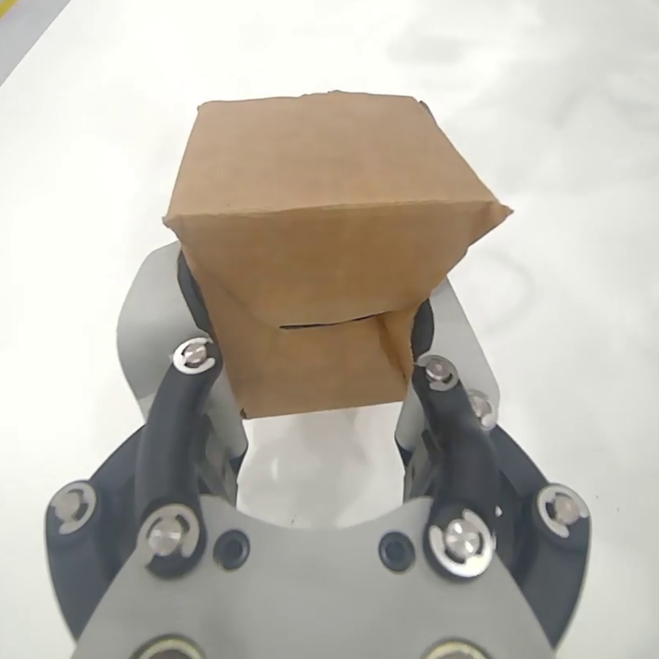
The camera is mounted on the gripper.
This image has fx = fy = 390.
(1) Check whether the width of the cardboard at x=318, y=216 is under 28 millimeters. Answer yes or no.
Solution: No
